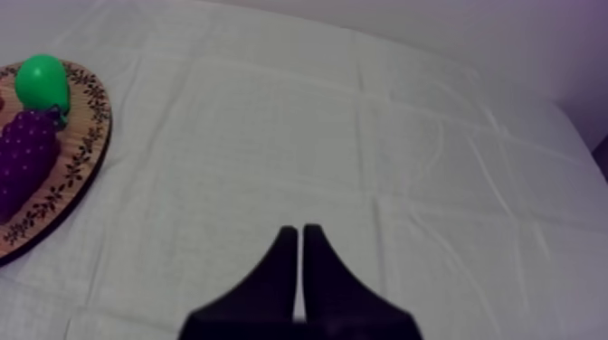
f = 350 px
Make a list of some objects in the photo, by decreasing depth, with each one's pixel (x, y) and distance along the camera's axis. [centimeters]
1. white tablecloth: [463, 197]; 38.6 cm
2. round wooden tray: [85, 139]; 30.7 cm
3. green toy pear: [41, 83]; 29.0 cm
4. purple toy grapes: [29, 144]; 24.4 cm

